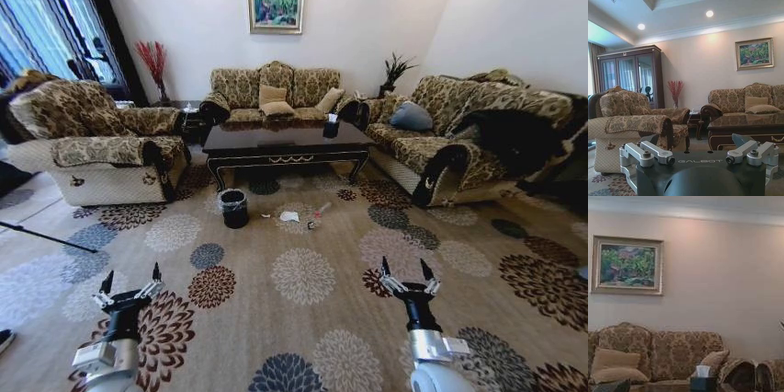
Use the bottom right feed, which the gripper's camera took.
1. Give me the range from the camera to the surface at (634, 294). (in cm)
389.1 centimetres
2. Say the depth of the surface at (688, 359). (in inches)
138.5 inches
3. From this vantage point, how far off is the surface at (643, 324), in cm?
385.3 centimetres
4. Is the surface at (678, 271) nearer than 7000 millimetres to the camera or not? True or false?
true
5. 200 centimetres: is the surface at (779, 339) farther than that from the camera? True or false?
true
